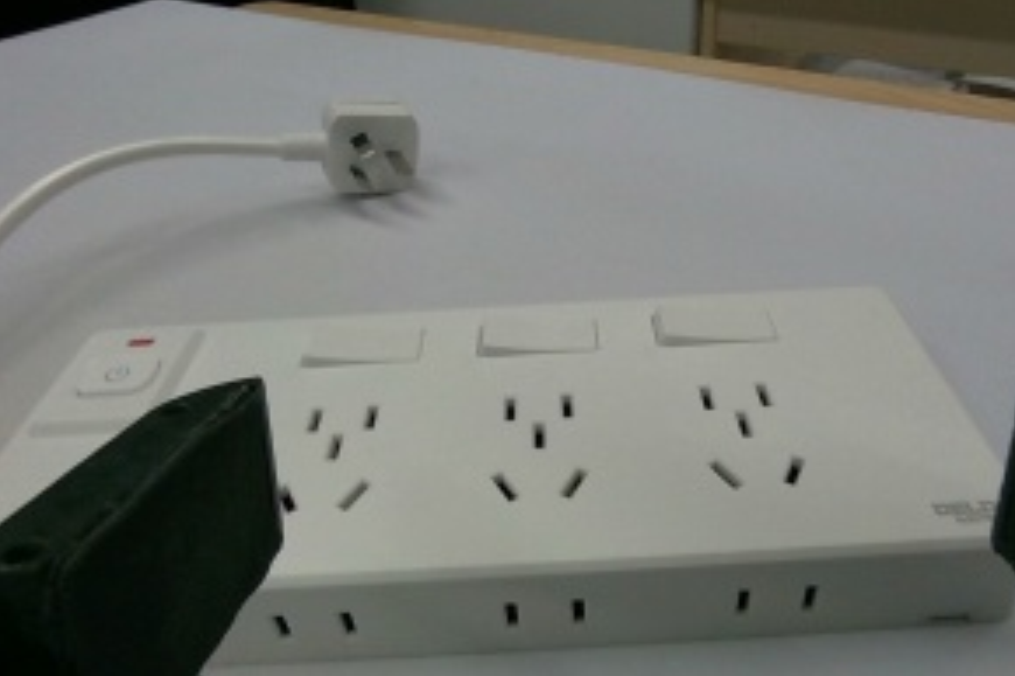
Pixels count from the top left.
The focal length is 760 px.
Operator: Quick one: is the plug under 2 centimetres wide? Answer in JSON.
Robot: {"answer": false}
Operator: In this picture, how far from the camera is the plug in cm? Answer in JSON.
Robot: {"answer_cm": 29.9}
